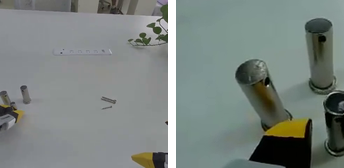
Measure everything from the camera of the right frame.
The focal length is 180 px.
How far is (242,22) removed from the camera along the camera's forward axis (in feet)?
0.89

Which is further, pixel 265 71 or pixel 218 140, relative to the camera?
pixel 218 140

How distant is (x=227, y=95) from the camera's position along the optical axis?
184 mm

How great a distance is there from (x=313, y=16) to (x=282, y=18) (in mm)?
45

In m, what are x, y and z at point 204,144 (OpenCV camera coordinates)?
(-0.053, 0.055, 0.156)

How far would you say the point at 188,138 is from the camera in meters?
0.16

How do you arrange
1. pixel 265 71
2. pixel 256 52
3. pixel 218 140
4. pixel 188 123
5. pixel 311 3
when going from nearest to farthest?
pixel 265 71 < pixel 218 140 < pixel 188 123 < pixel 256 52 < pixel 311 3

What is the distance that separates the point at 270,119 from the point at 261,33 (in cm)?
14.1

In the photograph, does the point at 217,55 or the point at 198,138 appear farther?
the point at 217,55

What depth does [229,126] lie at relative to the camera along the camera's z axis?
162mm

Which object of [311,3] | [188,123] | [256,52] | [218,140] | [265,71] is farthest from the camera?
[311,3]

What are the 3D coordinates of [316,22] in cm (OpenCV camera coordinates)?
(3.9, -4.3, 11.7)

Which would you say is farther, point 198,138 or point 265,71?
point 198,138

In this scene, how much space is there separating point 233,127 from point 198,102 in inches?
2.13

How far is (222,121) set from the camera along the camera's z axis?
166mm

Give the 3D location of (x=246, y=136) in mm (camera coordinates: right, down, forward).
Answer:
(-14, 44, 151)

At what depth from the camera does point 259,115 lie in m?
0.13

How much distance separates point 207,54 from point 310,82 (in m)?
0.15

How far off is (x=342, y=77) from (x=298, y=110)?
0.05m

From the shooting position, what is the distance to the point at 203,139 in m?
0.16

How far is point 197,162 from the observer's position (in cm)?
14.6

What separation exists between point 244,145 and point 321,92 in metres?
0.08

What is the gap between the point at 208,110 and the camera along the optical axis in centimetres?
17.9
